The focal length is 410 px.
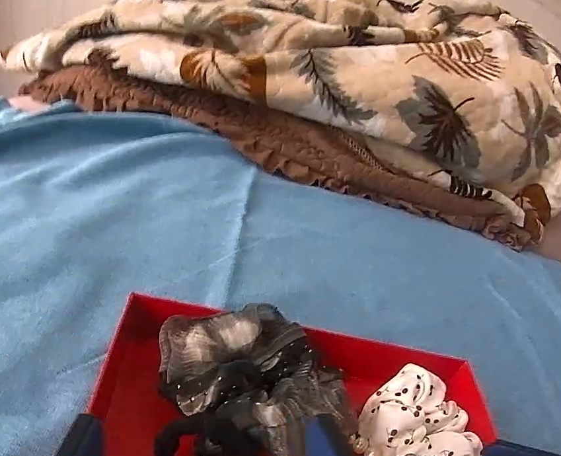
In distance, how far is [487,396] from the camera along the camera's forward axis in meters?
0.283

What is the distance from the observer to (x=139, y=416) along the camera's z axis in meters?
0.182

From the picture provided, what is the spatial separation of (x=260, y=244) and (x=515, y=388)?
275 mm

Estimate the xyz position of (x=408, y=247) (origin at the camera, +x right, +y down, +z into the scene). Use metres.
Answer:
(0.151, 0.018, 0.465)

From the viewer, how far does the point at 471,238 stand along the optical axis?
562mm

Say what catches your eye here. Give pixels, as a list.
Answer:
- red tray (118,356)

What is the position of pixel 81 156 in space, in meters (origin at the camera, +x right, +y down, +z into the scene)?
(-0.231, -0.094, 0.441)

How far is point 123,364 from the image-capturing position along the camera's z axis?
0.205m

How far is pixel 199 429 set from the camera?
0.478 feet

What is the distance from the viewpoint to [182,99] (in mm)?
561

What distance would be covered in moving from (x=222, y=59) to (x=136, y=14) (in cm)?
21.2

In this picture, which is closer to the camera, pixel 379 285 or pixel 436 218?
pixel 379 285

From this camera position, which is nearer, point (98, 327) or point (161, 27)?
point (98, 327)

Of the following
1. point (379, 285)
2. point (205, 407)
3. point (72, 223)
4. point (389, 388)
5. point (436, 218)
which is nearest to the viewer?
point (205, 407)

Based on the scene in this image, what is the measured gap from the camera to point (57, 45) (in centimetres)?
56.3

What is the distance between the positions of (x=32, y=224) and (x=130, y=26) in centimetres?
39.4

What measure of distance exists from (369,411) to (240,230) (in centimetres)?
22.0

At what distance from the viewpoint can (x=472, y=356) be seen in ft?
1.060
